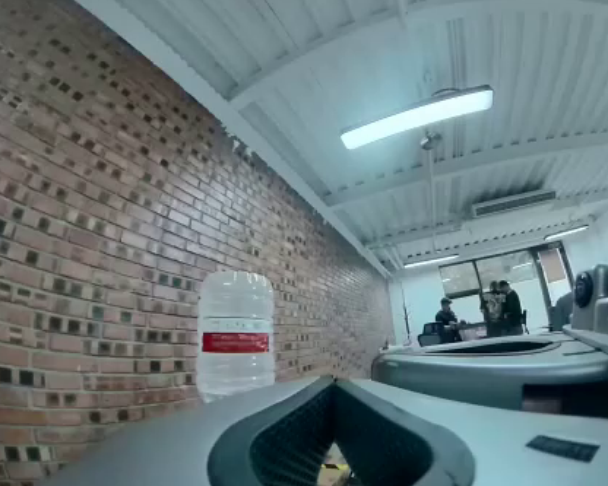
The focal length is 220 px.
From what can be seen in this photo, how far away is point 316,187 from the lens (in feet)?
8.438

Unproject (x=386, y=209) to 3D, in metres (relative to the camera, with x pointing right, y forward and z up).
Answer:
(1.193, 3.061, 0.508)

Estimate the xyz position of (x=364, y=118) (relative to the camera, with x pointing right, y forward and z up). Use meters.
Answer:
(0.509, 1.794, 1.121)

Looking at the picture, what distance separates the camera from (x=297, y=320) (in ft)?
5.192

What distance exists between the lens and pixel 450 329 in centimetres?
257.5

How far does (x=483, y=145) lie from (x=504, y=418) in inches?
111.47

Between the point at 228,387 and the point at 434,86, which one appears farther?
the point at 434,86

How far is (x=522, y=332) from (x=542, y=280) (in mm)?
1928

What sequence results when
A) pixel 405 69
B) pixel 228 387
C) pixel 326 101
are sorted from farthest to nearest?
pixel 326 101
pixel 405 69
pixel 228 387

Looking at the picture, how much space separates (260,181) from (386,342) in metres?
3.655

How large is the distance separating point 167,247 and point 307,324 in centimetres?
117.5

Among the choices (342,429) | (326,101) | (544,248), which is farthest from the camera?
(544,248)

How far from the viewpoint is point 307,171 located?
2.374 meters

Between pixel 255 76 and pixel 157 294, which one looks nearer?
pixel 157 294

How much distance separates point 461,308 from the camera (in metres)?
3.907

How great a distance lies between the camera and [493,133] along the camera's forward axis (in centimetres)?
167.6

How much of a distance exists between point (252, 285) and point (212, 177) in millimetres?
851

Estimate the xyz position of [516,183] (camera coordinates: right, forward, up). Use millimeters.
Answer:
(2964, 2247, 938)

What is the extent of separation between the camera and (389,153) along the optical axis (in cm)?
215.1

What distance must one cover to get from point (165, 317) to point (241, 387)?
0.507 m

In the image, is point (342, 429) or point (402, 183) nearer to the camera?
point (342, 429)

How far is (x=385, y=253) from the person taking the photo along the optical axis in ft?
13.263

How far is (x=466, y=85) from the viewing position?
4.336 feet
